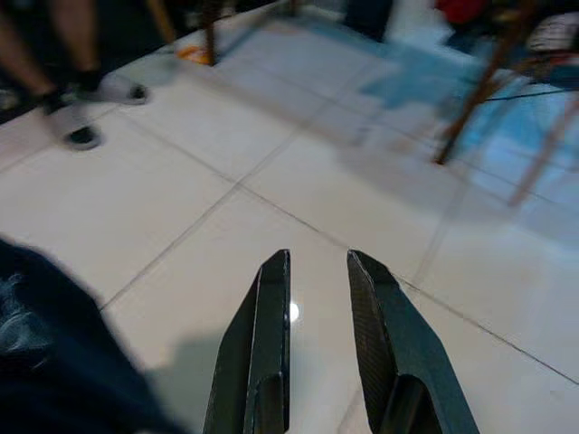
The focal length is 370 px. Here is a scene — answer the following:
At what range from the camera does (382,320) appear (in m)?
0.078

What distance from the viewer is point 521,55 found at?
970mm

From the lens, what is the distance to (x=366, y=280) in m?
0.090

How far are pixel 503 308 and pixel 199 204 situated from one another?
2.785 ft

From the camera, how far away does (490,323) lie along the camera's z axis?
0.896m

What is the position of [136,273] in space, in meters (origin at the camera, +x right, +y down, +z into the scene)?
(-0.384, 0.152, 0.913)

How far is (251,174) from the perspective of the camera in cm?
113.1

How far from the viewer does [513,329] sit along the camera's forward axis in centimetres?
89.2

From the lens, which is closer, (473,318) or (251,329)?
(251,329)

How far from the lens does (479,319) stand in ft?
2.951

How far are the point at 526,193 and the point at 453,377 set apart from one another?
52.31 inches

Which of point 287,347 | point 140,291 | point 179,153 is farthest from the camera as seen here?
point 179,153

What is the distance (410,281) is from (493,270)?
0.242 meters

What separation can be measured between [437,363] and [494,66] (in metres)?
1.083

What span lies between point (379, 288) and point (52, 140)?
1331 mm

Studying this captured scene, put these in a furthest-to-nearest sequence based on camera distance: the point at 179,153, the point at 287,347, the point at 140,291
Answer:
the point at 179,153
the point at 140,291
the point at 287,347

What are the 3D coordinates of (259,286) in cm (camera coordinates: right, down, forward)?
(-0.7, 1.7, 8.6)

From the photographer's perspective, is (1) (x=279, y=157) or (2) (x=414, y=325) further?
(1) (x=279, y=157)

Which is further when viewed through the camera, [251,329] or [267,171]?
[267,171]

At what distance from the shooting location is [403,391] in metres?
0.067

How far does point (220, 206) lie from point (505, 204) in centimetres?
87.5

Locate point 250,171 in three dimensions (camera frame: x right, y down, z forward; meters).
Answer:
(-0.123, -0.128, 1.138)

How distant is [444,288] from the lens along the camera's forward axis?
94.0 cm
